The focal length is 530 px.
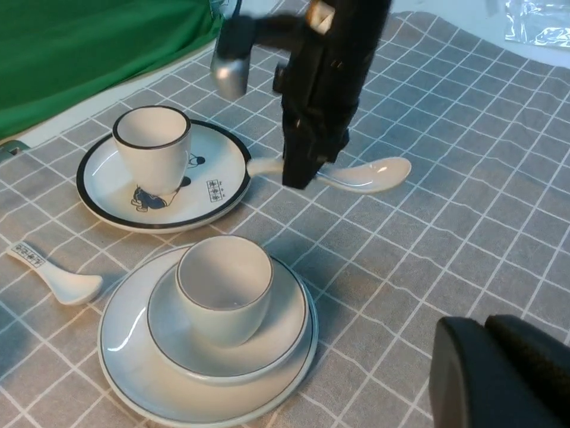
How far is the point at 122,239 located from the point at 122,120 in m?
0.122

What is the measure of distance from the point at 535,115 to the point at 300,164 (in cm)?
43.3

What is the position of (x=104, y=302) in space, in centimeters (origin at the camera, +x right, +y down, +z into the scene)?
(-16.4, 8.0, 48.2)

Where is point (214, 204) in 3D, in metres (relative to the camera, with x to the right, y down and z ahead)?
(-0.076, -0.011, 0.573)

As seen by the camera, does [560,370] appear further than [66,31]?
No

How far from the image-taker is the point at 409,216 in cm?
57.9

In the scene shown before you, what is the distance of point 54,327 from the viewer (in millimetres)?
462

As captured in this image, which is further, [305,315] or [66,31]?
[66,31]

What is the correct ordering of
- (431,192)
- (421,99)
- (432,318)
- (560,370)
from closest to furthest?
(560,370) < (432,318) < (431,192) < (421,99)

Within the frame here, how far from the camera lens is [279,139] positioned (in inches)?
26.50

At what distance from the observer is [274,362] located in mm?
390

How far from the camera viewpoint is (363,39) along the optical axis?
0.373 m

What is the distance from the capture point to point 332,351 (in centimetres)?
45.3

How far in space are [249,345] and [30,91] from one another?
1.446ft

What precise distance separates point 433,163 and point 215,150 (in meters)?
0.261

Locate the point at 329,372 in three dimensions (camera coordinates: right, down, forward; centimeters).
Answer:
(3.6, 12.9, 43.9)

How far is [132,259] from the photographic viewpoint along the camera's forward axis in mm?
518

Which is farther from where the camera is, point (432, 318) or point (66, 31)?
point (66, 31)

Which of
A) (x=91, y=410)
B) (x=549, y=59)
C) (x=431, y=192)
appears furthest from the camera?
(x=549, y=59)

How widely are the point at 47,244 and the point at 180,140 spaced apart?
16.8 cm

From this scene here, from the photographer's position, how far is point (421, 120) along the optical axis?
71.4cm

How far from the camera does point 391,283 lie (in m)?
0.513

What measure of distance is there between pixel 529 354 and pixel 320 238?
45.2 cm
